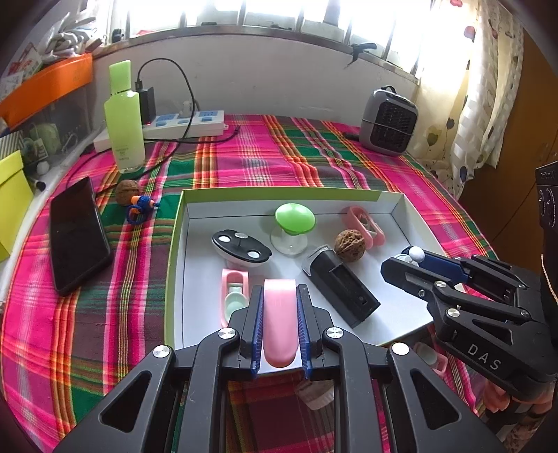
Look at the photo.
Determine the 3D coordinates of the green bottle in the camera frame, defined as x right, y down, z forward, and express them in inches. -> (-7.4, -5.7, 7.1)
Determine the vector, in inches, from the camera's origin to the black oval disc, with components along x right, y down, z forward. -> (-1.1, 0.2, 6.3)
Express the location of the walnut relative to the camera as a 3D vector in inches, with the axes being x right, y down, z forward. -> (-6.2, -1.8, 7.1)
